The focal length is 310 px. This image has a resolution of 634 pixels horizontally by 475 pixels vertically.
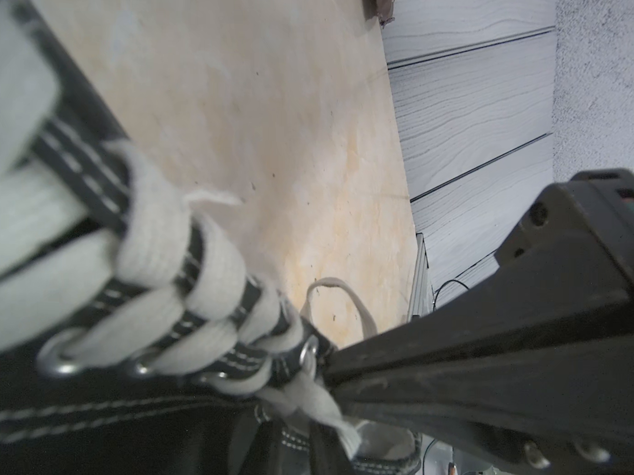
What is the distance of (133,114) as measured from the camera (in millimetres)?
88

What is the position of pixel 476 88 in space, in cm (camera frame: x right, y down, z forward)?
(23.8, -21.0, 50.4)

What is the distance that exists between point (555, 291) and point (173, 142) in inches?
4.57

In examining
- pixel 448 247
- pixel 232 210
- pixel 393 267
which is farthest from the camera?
pixel 448 247

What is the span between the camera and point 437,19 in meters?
0.48

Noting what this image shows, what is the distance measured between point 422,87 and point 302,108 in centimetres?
39.3

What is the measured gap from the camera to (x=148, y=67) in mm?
95

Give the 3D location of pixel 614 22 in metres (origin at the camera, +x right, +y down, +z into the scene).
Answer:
(0.365, -0.251, 0.435)

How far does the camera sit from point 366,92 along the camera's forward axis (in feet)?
1.14

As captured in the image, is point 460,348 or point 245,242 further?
point 245,242

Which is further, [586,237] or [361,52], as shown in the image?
[361,52]

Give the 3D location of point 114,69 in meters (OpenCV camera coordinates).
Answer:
(-0.058, -0.045, 0.085)

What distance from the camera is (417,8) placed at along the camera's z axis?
1.558 feet

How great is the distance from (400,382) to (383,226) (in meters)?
0.30

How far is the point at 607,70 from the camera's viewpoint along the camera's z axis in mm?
457

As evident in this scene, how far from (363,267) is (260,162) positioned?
0.16 metres

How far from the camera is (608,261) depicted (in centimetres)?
8.0

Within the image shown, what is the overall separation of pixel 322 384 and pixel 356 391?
0.01 m

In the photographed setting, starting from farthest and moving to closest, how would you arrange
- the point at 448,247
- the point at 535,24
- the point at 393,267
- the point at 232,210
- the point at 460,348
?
the point at 448,247, the point at 535,24, the point at 393,267, the point at 232,210, the point at 460,348

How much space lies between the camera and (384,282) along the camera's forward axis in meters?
0.35

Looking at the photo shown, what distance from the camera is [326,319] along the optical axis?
0.20 m

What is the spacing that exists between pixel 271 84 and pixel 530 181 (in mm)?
529

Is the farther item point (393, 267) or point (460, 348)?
point (393, 267)
